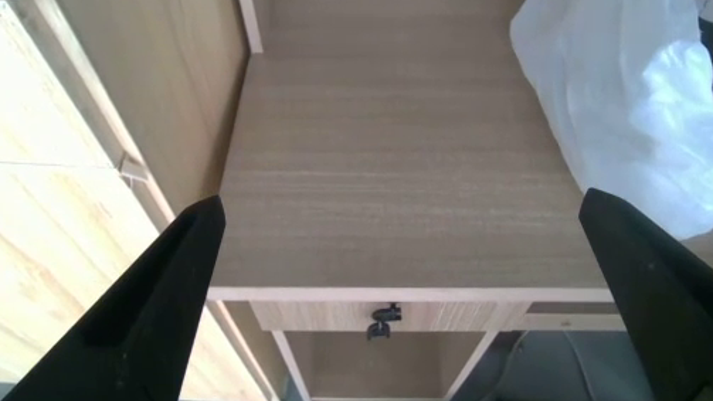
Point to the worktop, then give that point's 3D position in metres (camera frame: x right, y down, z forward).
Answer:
(386, 133), at (0.032, -0.071, 0.518)

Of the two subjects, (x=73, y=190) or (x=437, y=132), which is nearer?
(x=73, y=190)

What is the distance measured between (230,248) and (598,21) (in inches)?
15.66

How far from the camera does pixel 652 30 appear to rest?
1.203ft

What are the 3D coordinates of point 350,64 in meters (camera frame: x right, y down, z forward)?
(-0.007, -0.167, 0.590)

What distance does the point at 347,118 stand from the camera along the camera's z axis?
1.747 ft

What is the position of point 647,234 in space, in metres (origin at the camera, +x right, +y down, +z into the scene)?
(0.064, 0.008, 0.103)

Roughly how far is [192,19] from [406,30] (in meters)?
0.298

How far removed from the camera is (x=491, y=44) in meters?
0.620

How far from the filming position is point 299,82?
56.8 centimetres

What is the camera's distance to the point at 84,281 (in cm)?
50.5

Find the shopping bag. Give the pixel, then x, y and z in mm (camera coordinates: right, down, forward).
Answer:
(627, 92), at (220, -87, 385)

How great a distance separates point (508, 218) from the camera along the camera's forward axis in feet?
1.483

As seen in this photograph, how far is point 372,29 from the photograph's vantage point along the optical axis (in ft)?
2.088

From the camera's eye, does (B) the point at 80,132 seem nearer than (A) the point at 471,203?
Yes

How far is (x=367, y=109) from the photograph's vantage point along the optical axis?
541mm

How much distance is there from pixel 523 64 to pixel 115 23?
432mm

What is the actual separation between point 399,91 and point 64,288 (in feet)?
1.464

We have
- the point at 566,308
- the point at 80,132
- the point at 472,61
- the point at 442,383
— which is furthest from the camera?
the point at 442,383
